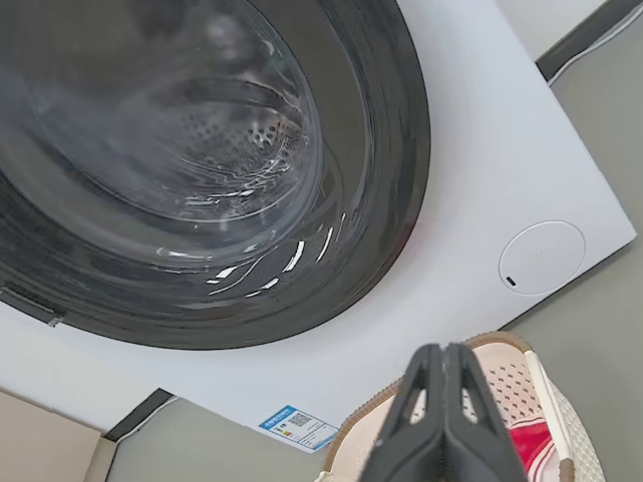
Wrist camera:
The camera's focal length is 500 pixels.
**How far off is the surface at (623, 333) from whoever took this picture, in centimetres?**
The camera is 52.6 cm from the surface at (623, 333).

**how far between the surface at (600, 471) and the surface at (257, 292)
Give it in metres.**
Approximately 0.423 m.

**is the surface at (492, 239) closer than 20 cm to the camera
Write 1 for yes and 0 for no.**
0

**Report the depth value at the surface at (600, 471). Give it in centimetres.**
I'd say 40.2 cm.

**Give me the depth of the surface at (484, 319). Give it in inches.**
It's about 26.1 in away.

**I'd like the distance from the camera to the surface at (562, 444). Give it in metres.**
It's 0.357 m away.

